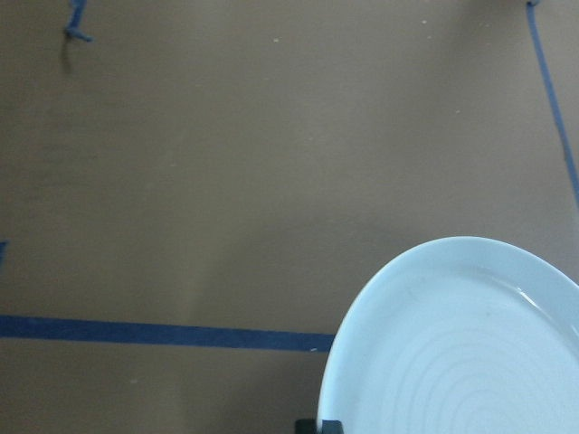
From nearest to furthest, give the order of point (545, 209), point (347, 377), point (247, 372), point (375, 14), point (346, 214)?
point (347, 377)
point (247, 372)
point (346, 214)
point (545, 209)
point (375, 14)

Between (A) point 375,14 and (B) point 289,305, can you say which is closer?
(B) point 289,305

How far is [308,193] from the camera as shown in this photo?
0.858 ft

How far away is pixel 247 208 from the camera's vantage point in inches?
9.67

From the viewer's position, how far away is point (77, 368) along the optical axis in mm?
193

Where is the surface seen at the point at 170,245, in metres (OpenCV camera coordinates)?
(-0.064, 0.014, 0.224)

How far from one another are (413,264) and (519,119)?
0.707 feet

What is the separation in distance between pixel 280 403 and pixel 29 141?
19.0 cm

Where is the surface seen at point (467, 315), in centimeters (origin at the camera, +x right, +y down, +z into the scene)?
(9.4, 5.1, 22.2)

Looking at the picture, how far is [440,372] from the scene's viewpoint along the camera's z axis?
209 millimetres

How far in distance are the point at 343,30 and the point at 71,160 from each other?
0.221 m

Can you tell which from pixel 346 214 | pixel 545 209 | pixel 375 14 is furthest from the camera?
pixel 375 14

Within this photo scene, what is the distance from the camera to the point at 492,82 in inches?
14.06

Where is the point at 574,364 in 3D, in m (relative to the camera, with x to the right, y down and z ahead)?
(0.155, 0.080, 0.229)

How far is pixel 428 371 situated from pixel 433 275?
4.8 cm

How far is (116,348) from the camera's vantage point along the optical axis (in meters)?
0.200

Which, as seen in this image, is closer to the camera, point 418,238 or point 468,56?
point 418,238

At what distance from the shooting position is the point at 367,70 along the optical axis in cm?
31.8

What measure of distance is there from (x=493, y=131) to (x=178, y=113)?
24.1 cm

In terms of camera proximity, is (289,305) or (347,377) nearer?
(347,377)

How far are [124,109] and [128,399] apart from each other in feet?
0.518

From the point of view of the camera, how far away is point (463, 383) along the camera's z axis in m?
0.211

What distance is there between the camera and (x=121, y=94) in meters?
0.250
